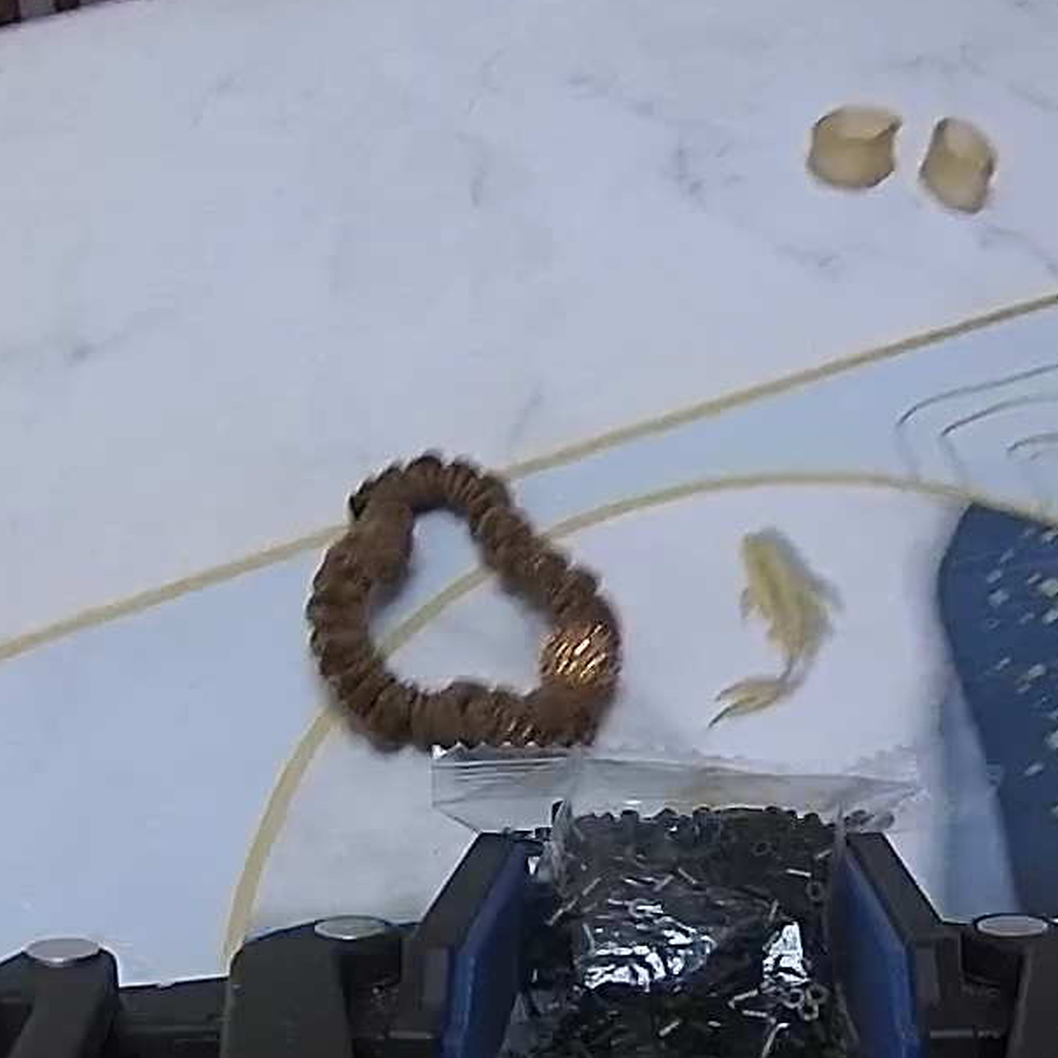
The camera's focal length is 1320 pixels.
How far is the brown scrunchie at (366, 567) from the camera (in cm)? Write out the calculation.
True size ≈ 6.0 cm
Opposite edges: (308, 603), (605, 600)
Apparent size = √((605 - 308)² + (603 - 600)²) = 297 px
Depth = focal length · true size / apparent size = 1320 · 6.0 / 297 = 26.7 cm
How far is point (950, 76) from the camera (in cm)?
47.4
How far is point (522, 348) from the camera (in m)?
0.335
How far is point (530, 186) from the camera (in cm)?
38.7
